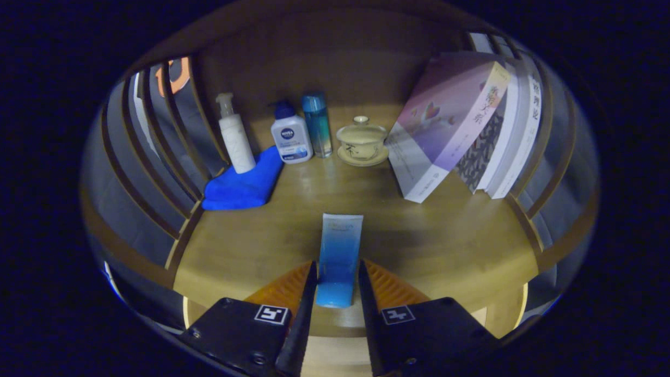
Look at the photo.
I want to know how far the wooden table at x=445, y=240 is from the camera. approx. 15.8 cm
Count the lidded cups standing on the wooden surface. One
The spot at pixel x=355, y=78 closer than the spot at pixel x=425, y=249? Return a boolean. false
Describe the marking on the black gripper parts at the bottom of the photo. Square black-and-white tag markers
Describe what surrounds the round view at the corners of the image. The corners are very dark, leaving a rounded fisheye view in the middle.
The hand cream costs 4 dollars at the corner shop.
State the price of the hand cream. 4 dollars
